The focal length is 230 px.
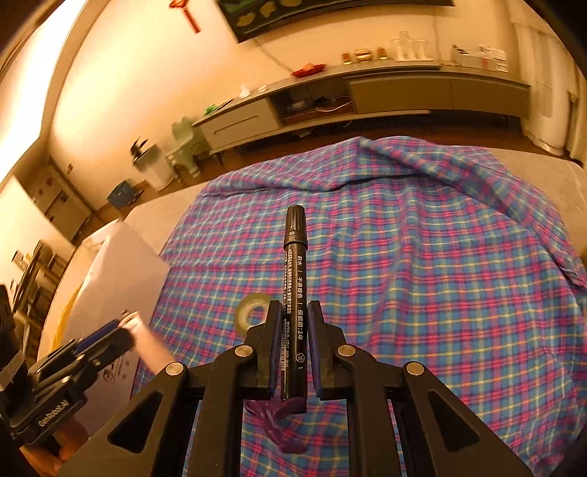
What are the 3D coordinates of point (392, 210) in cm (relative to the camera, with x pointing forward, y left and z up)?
(23.6, -11.2, 4.3)

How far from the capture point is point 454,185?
20.5 cm

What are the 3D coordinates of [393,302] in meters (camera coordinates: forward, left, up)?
(0.162, -0.078, -0.042)

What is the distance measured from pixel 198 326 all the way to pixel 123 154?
3110 mm

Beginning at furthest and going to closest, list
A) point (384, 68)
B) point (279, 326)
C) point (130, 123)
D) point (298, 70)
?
point (130, 123) → point (298, 70) → point (384, 68) → point (279, 326)

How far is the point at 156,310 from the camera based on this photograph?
28.3 cm

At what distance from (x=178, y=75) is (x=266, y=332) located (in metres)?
2.121

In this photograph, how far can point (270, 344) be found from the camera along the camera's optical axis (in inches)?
3.33

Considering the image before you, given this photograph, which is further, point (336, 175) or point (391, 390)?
point (336, 175)

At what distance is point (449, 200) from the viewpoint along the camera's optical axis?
210 millimetres

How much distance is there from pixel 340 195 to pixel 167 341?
0.293 metres

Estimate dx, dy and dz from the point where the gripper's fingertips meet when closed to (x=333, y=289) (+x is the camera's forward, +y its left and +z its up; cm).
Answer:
(7.6, -3.6, -0.1)

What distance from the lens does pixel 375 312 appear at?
17.6 centimetres

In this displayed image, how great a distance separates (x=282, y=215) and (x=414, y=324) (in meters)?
0.212

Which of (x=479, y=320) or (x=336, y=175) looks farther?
(x=336, y=175)

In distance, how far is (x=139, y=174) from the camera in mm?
2412

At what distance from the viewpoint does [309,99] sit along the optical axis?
50.89 inches

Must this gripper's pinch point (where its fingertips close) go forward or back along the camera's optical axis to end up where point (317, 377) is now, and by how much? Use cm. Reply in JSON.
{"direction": "back", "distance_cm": 5.9}

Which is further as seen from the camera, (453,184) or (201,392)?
(453,184)

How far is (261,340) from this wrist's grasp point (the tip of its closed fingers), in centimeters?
4.4

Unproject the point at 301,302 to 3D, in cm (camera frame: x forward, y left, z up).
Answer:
(12.0, -0.4, -2.9)

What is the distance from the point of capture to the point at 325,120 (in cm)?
117.4

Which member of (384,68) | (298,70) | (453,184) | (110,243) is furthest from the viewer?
(298,70)

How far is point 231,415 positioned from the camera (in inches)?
1.92

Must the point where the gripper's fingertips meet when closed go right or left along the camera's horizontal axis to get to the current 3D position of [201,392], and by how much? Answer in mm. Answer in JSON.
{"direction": "left", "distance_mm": 33}

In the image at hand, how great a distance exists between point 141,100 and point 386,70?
7.090 ft

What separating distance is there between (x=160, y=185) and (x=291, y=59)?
179.1cm
